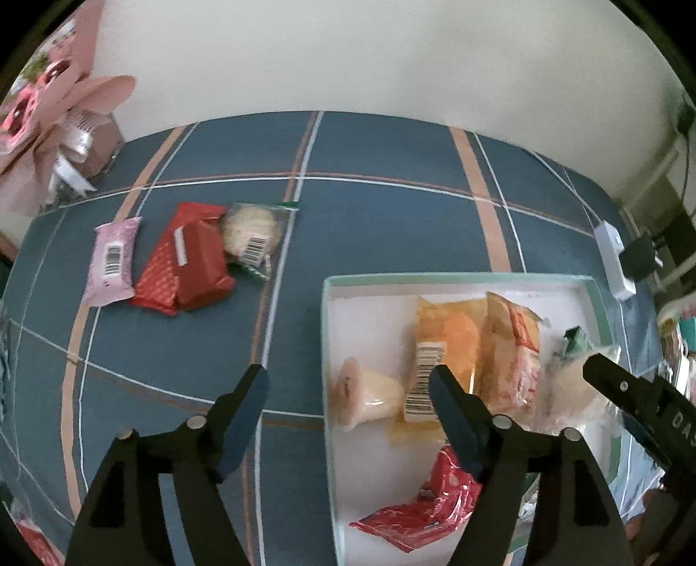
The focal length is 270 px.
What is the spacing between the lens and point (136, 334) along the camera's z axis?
0.597ft

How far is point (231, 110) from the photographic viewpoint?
30.2 centimetres

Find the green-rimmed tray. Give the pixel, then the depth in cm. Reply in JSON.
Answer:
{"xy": [456, 277], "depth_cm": 18.7}

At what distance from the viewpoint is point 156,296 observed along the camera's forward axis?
0.608 feet

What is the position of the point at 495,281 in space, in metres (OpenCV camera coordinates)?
(0.123, -0.015, 0.195)

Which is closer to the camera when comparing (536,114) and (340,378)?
(340,378)

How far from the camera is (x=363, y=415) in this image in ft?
0.445

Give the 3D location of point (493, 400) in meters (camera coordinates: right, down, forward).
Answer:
(0.095, 0.065, 0.145)

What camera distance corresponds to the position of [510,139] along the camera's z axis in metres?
0.320

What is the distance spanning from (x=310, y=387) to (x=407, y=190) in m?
0.211

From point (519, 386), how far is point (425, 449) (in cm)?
7.8

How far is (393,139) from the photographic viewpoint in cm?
29.4

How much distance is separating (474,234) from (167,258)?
0.296 m

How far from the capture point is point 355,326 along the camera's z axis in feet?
0.638

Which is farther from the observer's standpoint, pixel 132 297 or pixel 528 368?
pixel 132 297

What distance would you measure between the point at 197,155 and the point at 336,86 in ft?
0.687

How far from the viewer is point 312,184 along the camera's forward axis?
0.826ft

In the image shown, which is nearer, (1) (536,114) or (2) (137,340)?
(2) (137,340)

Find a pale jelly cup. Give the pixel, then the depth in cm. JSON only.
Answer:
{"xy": [370, 398], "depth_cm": 14.0}
